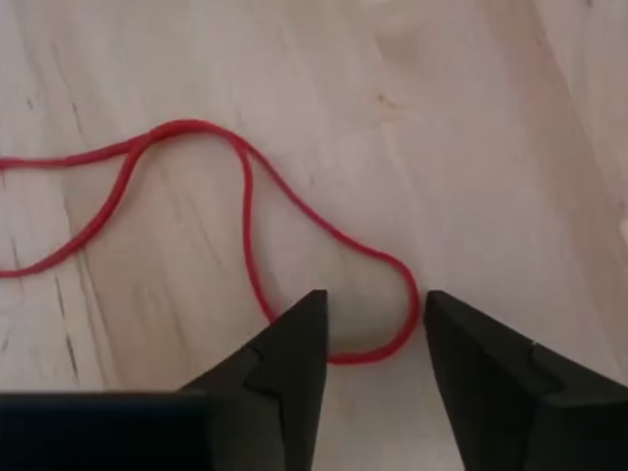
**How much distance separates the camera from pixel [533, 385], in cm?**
5.8 centimeters.

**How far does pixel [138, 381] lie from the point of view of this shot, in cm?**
10.6 centimeters.

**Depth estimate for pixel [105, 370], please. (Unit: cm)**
10.6 centimeters.

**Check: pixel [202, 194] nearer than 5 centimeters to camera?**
Nope.

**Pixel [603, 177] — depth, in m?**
0.106 meters.

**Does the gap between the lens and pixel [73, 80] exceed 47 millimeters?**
Yep.

